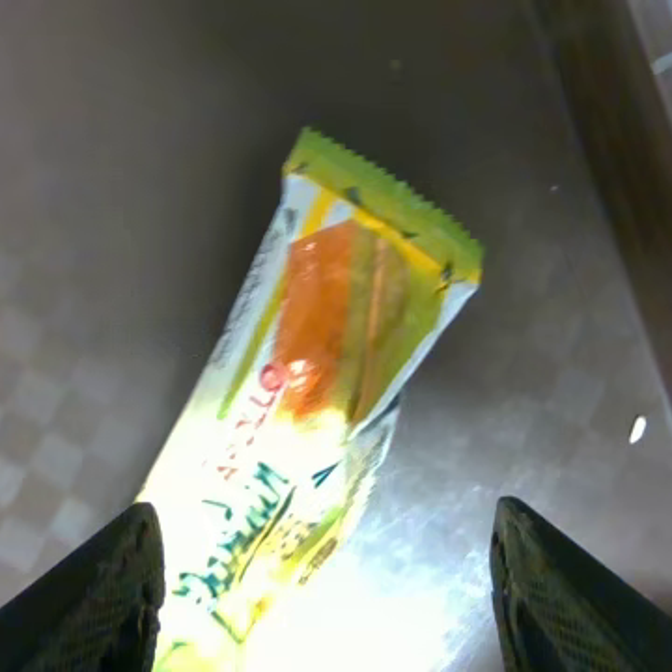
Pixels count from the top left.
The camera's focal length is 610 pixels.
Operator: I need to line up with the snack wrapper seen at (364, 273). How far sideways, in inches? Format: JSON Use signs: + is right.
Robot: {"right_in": 0.4}
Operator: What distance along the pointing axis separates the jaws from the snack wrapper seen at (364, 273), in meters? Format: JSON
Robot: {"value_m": 0.048}
